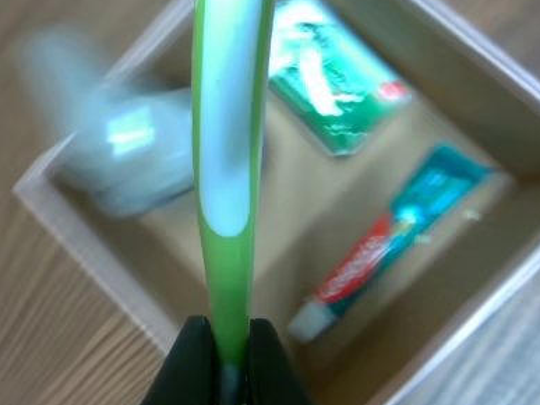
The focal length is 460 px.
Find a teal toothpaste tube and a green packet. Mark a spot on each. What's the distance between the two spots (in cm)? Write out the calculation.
Teal toothpaste tube: pixel (448, 175), depth ≈ 27.2 cm
Green packet: pixel (342, 90), depth ≈ 26.2 cm
Gap in the image plane ≈ 8.3 cm
Depth gap = 27.2 − 26.2 = 1.0 cm
Straight-line distance = √(gap in the image plane² + depth gap²) = √(8.3² + 1.0²) = 8.4 cm
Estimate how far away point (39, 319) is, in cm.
32.4
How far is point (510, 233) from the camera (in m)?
0.216
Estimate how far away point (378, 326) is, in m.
0.273
